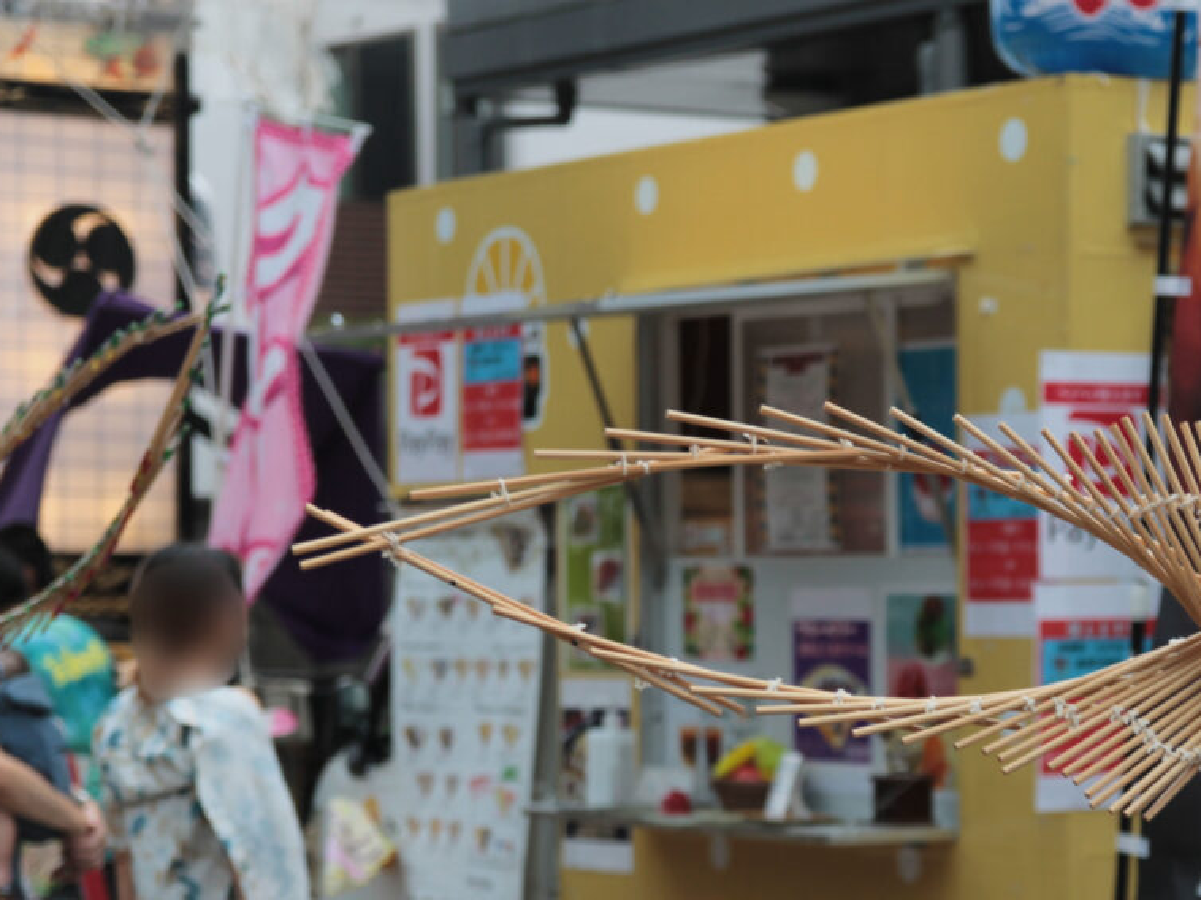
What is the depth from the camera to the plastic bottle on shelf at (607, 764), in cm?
653.1
